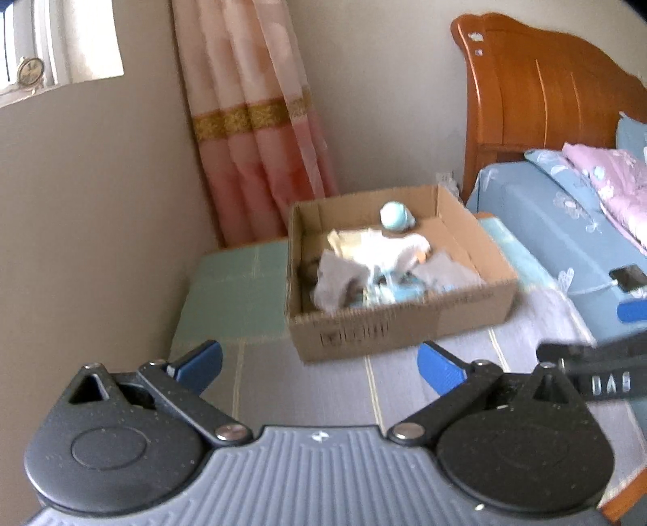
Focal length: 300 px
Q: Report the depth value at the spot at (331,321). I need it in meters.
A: 0.284 m
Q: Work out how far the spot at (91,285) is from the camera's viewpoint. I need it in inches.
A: 10.1 in
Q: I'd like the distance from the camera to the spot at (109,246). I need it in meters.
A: 0.300 m
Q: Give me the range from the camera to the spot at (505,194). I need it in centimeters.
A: 85.7 cm
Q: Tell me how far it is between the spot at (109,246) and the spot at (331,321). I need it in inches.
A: 10.9 in
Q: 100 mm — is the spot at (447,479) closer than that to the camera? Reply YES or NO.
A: YES
